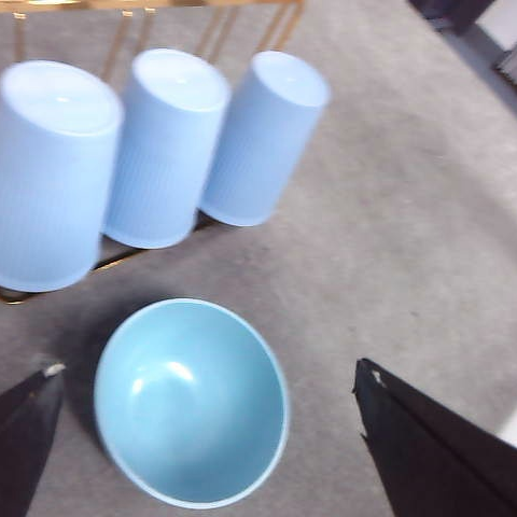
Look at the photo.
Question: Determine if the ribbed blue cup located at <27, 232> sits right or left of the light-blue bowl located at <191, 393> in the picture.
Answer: left

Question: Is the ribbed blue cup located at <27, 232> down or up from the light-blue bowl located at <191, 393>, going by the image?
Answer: up

